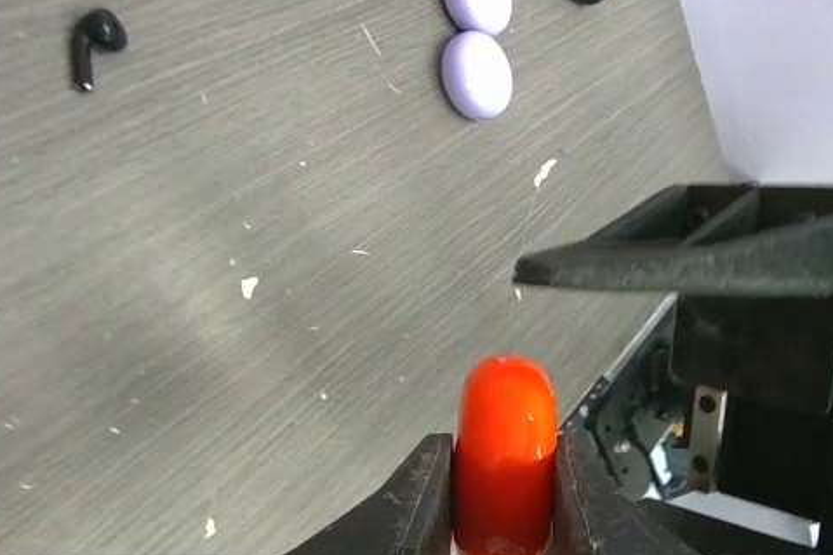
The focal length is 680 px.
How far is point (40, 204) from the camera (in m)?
0.245
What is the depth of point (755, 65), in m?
0.653
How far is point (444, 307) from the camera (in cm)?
39.3
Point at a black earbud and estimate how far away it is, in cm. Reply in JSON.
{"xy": [94, 40], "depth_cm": 25.4}
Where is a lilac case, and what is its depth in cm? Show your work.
Position in the image: (475, 73)
Endpoints: (476, 32), (476, 119)
Span in the image = 119 − 32 = 87 px
Physical span ≈ 4.8 cm
Distance from the camera = focal length × physical span ÷ span in the image = 680 × 4.8 ÷ 87 = 37.5 cm
